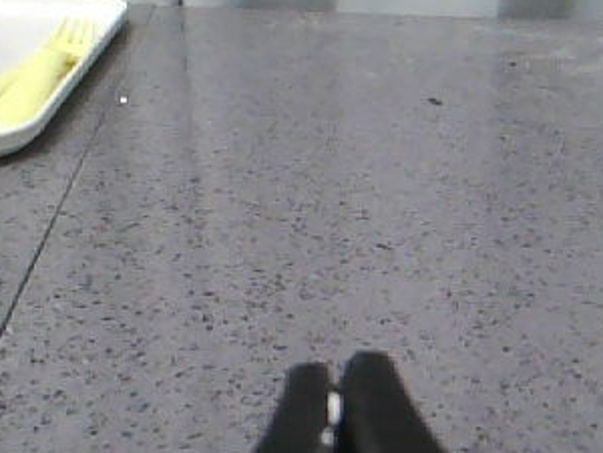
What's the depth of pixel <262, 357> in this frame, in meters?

About 0.308 meters.

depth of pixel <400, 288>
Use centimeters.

About 34.8 centimeters.

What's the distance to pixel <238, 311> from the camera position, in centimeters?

About 33.2 centimeters.

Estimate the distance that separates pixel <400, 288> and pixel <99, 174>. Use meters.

About 0.150 meters.

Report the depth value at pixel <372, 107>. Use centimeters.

About 51.9 centimeters.

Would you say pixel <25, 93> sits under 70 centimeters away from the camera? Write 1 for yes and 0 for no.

1

